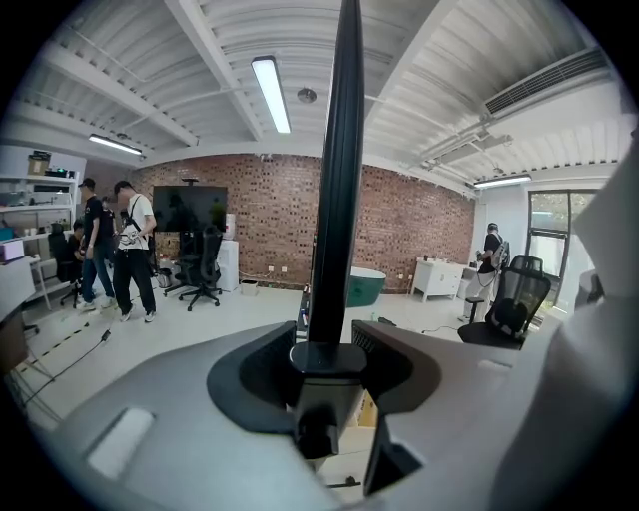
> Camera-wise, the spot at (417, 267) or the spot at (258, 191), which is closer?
The spot at (258, 191).
